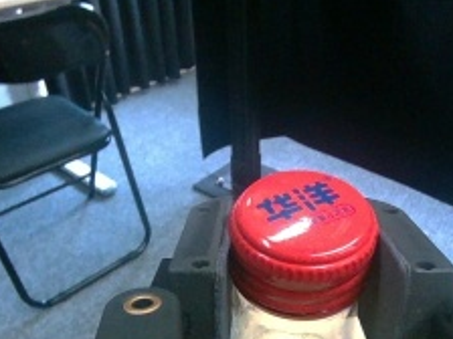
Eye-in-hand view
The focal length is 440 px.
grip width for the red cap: 3 centimetres.
